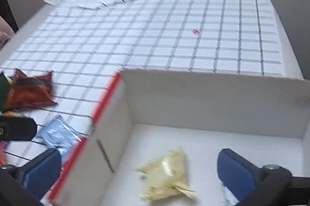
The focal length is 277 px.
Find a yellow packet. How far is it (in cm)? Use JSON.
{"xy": [167, 175], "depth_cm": 33.7}
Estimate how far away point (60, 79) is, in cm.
59.4
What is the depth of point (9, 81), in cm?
53.0
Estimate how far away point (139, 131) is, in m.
0.441
